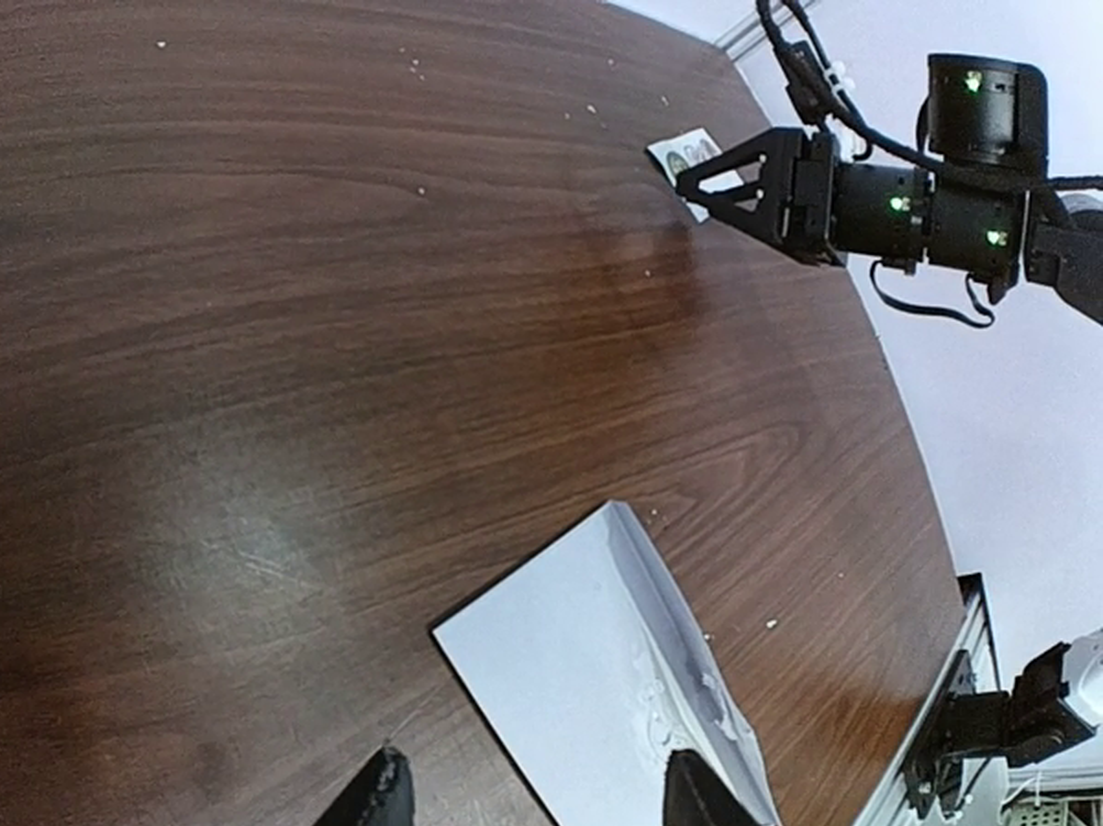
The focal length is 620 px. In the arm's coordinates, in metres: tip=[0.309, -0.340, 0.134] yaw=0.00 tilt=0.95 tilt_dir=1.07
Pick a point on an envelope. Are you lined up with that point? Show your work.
Envelope: at (612, 698)
Going straight down, the gripper lands at: (329, 723)
Offset right in the image ≈ 0.122 m
Offset up in the image ≈ 0.011 m
Image right, in the arm's axes = (cos(yaw), sin(yaw)) = (cos(0.00), sin(0.00)) = (1.000, 0.000)
Image up, in the arm's axes = (-sin(yaw), cos(yaw)) = (0.000, 1.000)
Move = offset right * image right + offset up * image up = 0.122 * (1.000, 0.000) + 0.011 * (0.000, 1.000) = (0.122, 0.011) m
New position = tip + move = (0.309, -0.340) + (0.122, 0.011) = (0.431, -0.329) m
Length of the move = sqrt(0.122^2 + 0.011^2) = 0.122 m
Lined up (within 0.02 m)? 0.122 >= 0.02, so no
